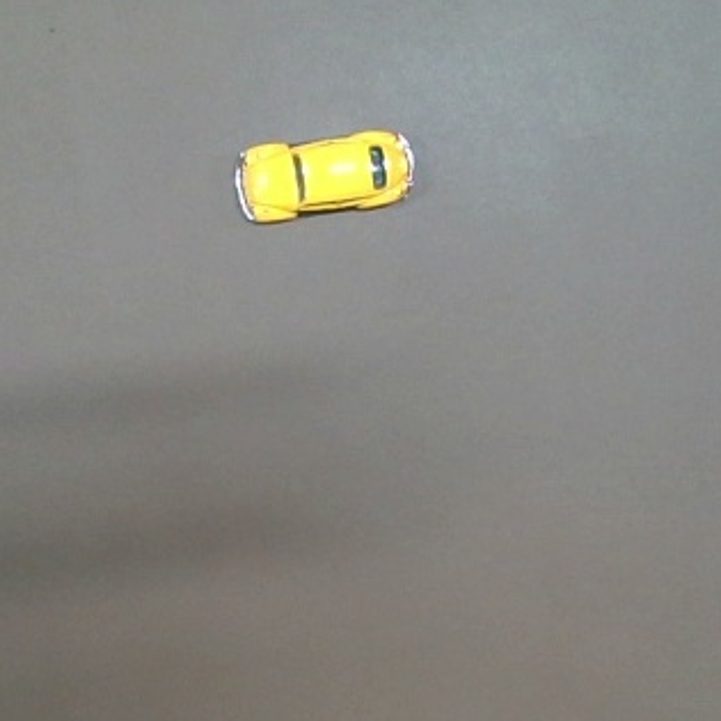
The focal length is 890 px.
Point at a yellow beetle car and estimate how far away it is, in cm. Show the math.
Location: (360, 170)
Endpoints: (236, 187), (413, 164)
Size in pixels = √((413 − 236)² + (187 − 164)²) = 178 px
True size ≈ 11.6 cm
Distance from the camera = focal length × true size ÷ size in pixels = 890 × 11.6 ÷ 178 = 58.0 cm
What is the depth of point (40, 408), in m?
0.624
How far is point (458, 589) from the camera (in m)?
0.655
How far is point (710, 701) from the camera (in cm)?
67.5
